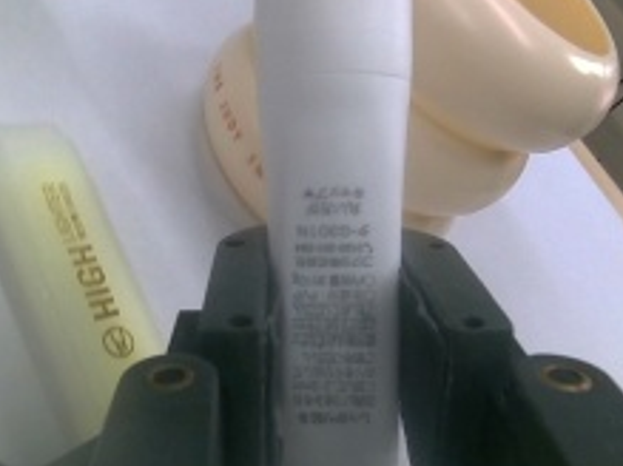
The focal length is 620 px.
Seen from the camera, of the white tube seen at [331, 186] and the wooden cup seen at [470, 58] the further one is the wooden cup.
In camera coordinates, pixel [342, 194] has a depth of 9 centimetres.
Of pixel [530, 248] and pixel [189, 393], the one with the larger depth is pixel [530, 248].
